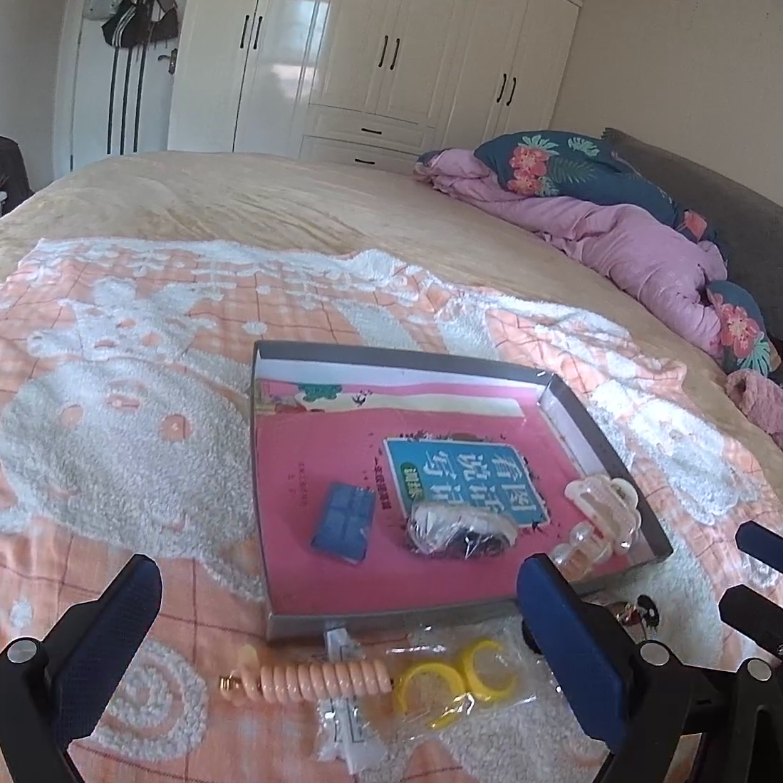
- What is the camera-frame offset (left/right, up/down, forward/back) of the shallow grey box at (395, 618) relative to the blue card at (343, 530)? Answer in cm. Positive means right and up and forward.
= (2.5, -3.6, -4.0)
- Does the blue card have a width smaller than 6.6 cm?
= Yes
